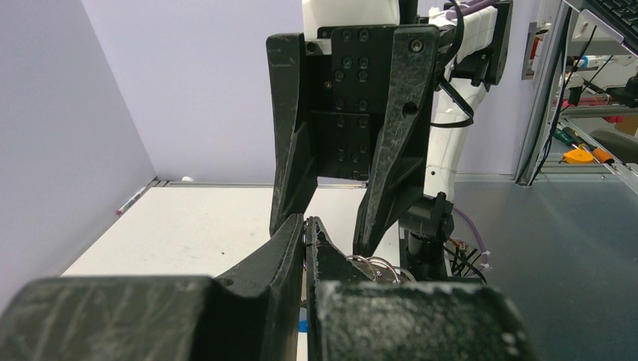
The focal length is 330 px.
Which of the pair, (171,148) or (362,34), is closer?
(362,34)

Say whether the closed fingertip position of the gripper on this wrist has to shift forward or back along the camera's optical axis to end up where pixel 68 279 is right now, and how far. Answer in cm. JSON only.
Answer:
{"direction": "back", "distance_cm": 11.5}

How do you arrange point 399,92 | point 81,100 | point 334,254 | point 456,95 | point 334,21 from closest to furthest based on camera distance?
1. point 334,254
2. point 399,92
3. point 334,21
4. point 456,95
5. point 81,100

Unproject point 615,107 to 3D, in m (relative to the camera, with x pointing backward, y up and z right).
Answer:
(-1.082, 0.260, 1.004)

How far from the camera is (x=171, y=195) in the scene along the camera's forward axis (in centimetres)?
90.3

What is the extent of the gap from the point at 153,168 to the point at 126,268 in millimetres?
424

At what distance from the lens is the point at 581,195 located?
2.356 ft

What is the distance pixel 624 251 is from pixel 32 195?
1.154m

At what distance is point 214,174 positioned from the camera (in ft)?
3.229

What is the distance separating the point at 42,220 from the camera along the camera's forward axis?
68.9 centimetres

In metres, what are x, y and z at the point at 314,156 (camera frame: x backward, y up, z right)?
(-0.212, 0.018, -0.002)

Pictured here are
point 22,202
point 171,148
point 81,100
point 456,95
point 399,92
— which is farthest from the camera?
point 171,148

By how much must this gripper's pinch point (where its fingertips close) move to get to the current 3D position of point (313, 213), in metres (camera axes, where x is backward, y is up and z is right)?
(-0.620, -0.050, -0.004)

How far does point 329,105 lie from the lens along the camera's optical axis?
0.207 m

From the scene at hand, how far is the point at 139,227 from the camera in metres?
0.796

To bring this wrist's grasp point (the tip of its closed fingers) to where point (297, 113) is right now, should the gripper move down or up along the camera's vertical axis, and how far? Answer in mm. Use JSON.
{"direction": "up", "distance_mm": 58}

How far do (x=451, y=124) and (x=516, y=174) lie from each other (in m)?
0.398

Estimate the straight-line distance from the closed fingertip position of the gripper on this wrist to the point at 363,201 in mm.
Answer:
35

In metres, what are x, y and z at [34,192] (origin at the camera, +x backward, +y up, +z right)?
(-0.674, -0.017, -0.591)

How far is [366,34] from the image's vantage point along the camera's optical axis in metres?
0.181

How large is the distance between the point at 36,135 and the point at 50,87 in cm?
11.1

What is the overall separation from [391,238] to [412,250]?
8.5 centimetres

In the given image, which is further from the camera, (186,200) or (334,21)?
(186,200)

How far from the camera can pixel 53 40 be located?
2.304 feet

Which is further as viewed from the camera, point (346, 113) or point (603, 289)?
point (603, 289)

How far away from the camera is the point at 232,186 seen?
924mm

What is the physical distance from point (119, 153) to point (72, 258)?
0.295 m
